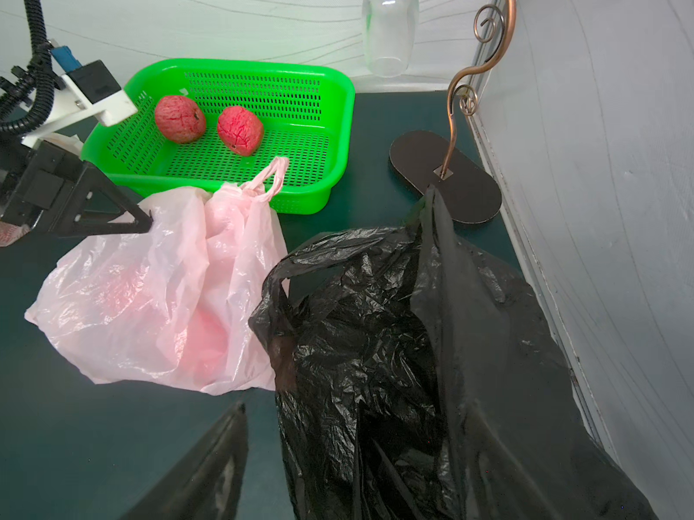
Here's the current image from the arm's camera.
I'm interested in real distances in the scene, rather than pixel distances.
(1) What's the straight distance from pixel <115, 308> over to pixel <0, 18>?
Solution: Roughly 599mm
(2) nearer the camera? pixel <461, 478> or pixel <0, 18>
Solution: Pixel <461, 478>
(3) distance camera pixel <218, 21>
Solution: Roughly 527mm
(4) which one is more distant pixel <7, 283> or pixel <115, 308>
Solution: Pixel <7, 283>
(5) How far does pixel <668, 282> lie from the point of view of this shot?
Solution: Roughly 292mm
(6) Please report the distance between the lens and pixel <387, 365>.
Solution: Roughly 353mm
(7) Measure pixel <7, 283> to pixel <387, 365>, straight line.
Solution: Roughly 550mm
